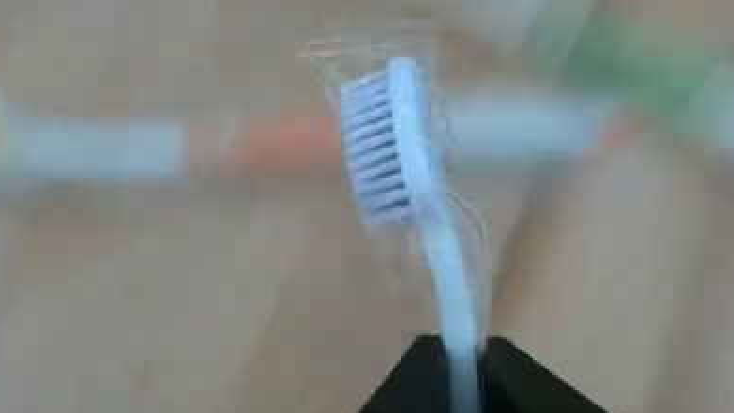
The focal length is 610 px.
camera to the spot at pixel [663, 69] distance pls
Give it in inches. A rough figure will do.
7
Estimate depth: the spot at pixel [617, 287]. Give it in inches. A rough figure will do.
6
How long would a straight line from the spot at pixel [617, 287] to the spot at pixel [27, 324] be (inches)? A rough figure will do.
5
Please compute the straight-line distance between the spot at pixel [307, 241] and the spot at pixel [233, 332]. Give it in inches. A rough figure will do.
1
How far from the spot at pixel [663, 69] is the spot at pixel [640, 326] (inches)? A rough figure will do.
3
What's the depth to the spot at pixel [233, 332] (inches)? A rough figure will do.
5
